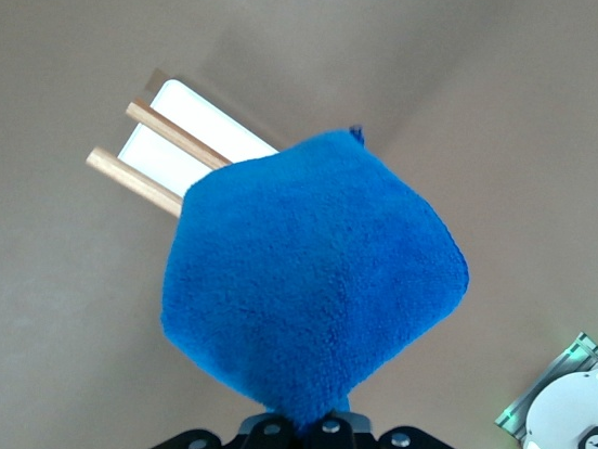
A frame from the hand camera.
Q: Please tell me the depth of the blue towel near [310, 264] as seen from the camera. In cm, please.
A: Looks like 15cm.
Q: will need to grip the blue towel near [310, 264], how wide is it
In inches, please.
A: 4in
